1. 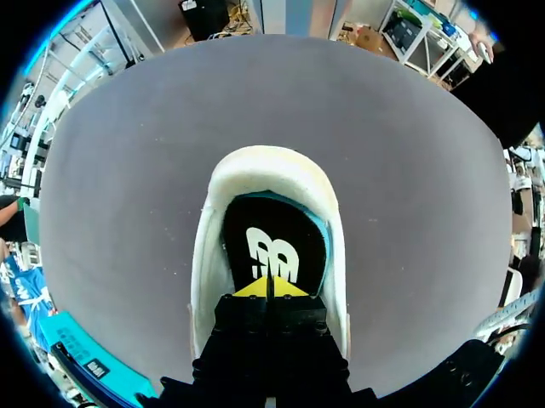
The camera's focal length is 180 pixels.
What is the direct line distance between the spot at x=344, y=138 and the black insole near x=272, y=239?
15.2 cm
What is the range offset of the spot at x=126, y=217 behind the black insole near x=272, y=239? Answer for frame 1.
9.1 cm
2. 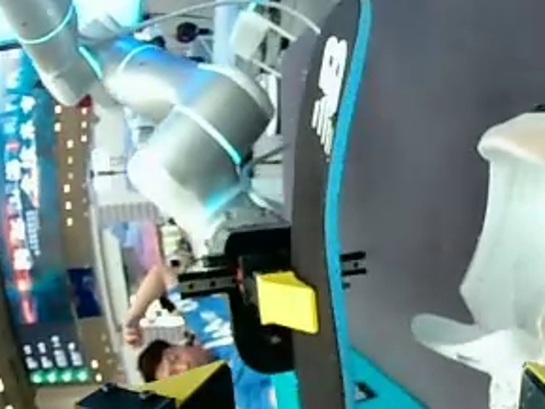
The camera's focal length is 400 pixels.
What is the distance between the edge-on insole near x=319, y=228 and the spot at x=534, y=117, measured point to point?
15.0 cm
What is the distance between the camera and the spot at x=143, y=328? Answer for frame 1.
16.9 cm
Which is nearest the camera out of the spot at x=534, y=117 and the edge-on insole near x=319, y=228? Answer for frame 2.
The edge-on insole near x=319, y=228
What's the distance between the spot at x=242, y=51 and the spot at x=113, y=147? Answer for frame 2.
431.9 cm
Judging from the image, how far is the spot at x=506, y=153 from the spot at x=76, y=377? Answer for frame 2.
772.9 cm
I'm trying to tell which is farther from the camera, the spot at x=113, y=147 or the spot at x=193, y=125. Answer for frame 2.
The spot at x=113, y=147
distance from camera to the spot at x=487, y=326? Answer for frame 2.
23.7 cm
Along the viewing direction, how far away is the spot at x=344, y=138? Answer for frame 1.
18.0 cm
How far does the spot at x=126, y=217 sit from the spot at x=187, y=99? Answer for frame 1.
18.0 cm
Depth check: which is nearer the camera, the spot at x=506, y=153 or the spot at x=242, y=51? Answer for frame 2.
The spot at x=506, y=153
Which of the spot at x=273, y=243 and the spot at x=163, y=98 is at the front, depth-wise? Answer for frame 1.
The spot at x=273, y=243
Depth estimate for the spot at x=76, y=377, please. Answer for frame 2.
616.0 cm
